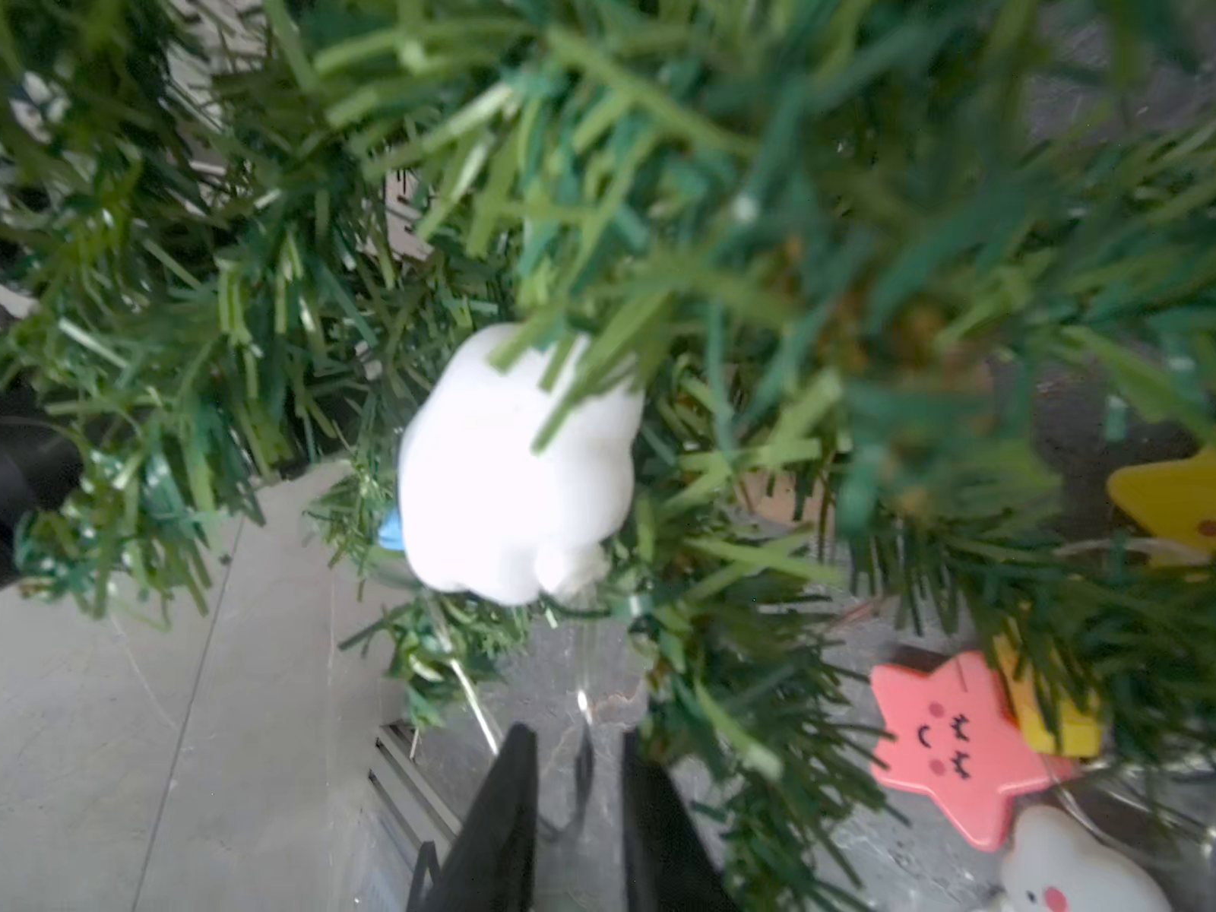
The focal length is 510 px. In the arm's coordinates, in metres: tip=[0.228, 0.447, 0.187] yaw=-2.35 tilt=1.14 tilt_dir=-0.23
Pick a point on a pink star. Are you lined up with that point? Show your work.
Pink star: at (957, 755)
Spot straight below the gripper: (907, 729)
Error right in the picture: about 0.014 m
Error up in the picture: about -0.007 m
Picture right, in the arm's axes = (cos(yaw), sin(yaw)) = (cos(-2.35), sin(-2.35)) = (-0.703, -0.711)
Picture up, in the arm's axes = (-sin(yaw), cos(yaw)) = (0.711, -0.703)
Move = error right * picture right + error up * picture up = 0.014 * (-0.703, -0.711) + (-0.007) * (0.711, -0.703) = (-0.015, -0.005) m
Target = tip + move = (0.228, 0.447) + (-0.015, -0.005) = (0.213, 0.442) m
Length of the move = sqrt((-0.015)^2 + (-0.005)^2) = 0.016 m
Lined up (within 0.02 m)? 0.016 < 0.02, so yes
